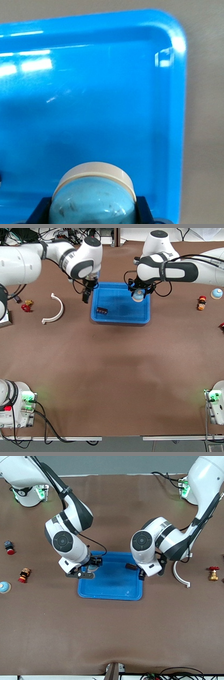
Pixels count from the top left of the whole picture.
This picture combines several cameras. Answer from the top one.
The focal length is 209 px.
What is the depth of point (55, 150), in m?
0.272
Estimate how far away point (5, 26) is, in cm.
20.9
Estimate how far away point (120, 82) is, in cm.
23.5
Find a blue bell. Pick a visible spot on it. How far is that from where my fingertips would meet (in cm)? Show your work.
Where the fingertips would meet: at (93, 205), depth ≈ 16.4 cm
Blue bell: at (93, 210), depth ≈ 12.0 cm
Ahead = object depth - fingertip depth = 12.0 - 16.4 = -4.4 cm
Right of the fingertips ≈ 0.3 cm
Down from the fingertips ≈ -1.3 cm
Straight-line distance = sqrt(ahead^2 + right^2 + down^2) = sqrt((-4.4)^2 + 0.3^2 + (-1.3)^2) = 4.6 cm
